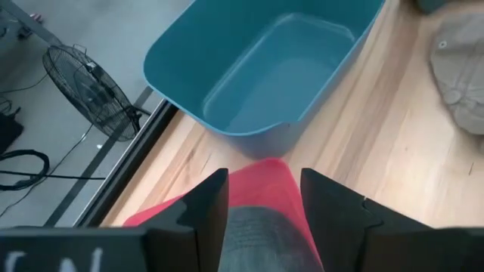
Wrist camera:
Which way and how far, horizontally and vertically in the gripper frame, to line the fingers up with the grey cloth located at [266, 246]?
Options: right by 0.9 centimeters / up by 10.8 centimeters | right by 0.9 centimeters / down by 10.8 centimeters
right by 0.9 centimeters / down by 10.8 centimeters
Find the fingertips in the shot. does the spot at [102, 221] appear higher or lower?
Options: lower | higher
lower
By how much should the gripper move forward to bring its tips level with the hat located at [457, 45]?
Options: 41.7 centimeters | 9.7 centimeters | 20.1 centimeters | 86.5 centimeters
20.1 centimeters
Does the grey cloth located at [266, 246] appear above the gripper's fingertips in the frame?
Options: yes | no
no
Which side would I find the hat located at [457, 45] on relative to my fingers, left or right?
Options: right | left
right
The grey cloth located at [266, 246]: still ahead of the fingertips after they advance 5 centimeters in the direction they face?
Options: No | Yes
Yes
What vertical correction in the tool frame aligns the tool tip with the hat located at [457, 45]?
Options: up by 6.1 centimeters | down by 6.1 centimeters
up by 6.1 centimeters
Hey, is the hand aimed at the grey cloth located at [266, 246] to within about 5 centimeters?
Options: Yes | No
No
